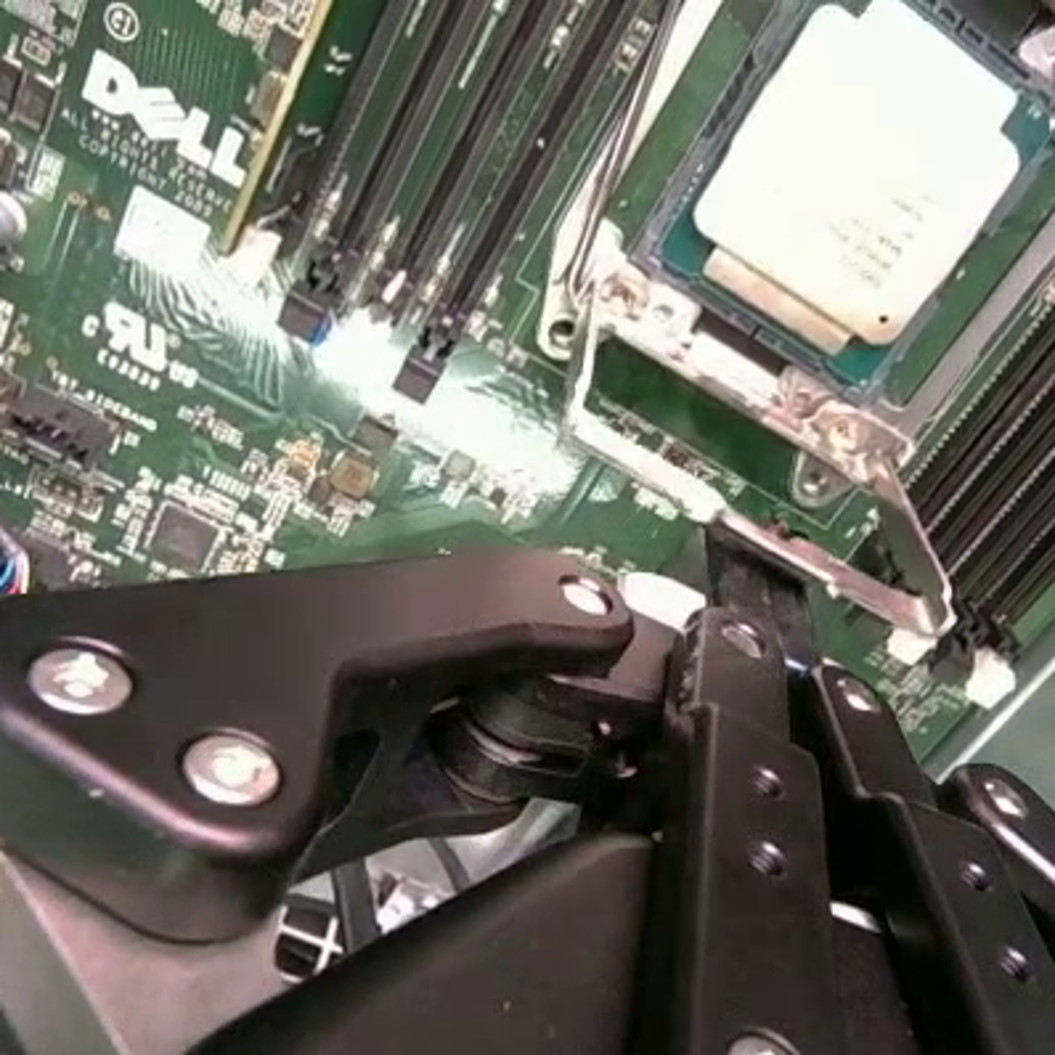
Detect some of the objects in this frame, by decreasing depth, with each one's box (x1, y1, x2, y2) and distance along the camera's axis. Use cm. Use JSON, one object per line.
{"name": "black microchip", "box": [148, 504, 220, 575], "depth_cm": 20.6}
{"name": "black microchip", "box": [353, 416, 398, 461], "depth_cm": 19.6}
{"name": "metal CPU socket bracket", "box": [565, 262, 957, 663], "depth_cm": 18.2}
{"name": "black RAM slot", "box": [363, 0, 573, 318], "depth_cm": 17.6}
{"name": "black RAM slot", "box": [278, 0, 411, 252], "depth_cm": 16.8}
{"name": "black RAM slot", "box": [395, 0, 647, 400], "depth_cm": 16.5}
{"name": "black microchip", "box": [13, 74, 58, 133], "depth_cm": 16.4}
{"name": "black microchip", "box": [265, 27, 302, 72], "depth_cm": 16.3}

